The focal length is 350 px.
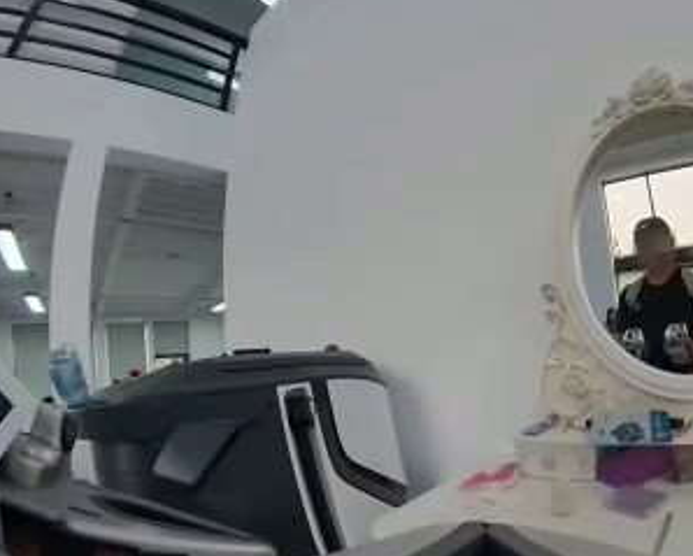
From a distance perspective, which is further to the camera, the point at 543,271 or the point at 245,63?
the point at 245,63

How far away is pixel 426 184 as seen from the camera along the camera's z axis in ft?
3.365

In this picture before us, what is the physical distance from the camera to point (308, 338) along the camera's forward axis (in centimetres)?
143.3

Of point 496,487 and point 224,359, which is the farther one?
point 224,359

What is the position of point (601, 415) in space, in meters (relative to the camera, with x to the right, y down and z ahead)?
(0.473, 0.254, 0.511)

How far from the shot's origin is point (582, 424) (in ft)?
1.802

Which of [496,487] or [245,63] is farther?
[245,63]

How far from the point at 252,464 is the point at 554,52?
1133 millimetres

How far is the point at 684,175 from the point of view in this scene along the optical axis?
19.72 inches

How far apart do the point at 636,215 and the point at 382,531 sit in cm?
78.9

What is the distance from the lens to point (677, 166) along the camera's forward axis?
51.4 centimetres

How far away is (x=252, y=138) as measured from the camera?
223.3cm

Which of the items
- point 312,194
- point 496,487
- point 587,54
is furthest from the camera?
point 312,194

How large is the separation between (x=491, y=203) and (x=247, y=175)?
167.1cm

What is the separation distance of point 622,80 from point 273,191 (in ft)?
5.082

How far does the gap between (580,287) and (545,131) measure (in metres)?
0.397

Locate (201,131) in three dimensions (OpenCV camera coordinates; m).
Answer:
(-1.025, -1.003, 2.536)

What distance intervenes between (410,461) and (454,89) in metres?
1.120

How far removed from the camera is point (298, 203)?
5.282ft

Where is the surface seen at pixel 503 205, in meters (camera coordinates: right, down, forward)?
(0.369, -0.190, 0.812)

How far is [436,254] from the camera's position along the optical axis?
963mm

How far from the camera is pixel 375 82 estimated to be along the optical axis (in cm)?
130.8

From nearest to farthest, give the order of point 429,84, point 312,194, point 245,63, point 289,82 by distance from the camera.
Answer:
point 429,84 → point 312,194 → point 289,82 → point 245,63
